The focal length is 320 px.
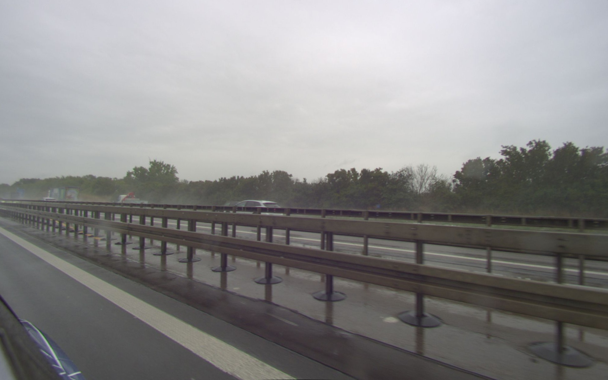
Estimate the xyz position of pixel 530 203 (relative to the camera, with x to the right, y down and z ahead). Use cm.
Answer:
(1684, 105, 2297)

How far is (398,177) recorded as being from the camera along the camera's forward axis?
30.5m

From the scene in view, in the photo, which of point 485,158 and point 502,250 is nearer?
point 502,250

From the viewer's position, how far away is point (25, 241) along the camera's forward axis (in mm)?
10329

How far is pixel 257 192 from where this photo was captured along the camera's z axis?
45531 millimetres

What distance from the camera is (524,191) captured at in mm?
23145

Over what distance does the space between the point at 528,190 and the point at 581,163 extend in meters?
3.55

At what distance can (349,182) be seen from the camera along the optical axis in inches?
1307

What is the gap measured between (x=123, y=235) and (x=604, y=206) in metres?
26.3

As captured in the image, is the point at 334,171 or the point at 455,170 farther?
the point at 334,171

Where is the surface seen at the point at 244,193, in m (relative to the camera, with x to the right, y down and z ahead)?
(-7.83, 0.62, 45.03)

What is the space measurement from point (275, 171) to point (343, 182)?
41.2 feet

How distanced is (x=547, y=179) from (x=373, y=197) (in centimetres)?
1363

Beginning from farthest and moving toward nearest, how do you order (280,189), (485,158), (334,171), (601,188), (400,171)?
(280,189) → (334,171) → (400,171) → (485,158) → (601,188)

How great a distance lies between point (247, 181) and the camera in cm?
4392

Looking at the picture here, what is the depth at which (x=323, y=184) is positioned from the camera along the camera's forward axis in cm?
3564

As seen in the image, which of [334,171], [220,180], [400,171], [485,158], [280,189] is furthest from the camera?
[220,180]

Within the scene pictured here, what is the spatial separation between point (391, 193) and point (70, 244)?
2568 cm

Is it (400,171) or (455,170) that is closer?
(455,170)

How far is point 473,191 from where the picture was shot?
25956 mm

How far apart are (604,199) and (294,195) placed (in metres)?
25.8

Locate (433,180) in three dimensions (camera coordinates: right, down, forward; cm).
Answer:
(1177, -69, 2771)

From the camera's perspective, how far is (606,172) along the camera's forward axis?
21963 millimetres
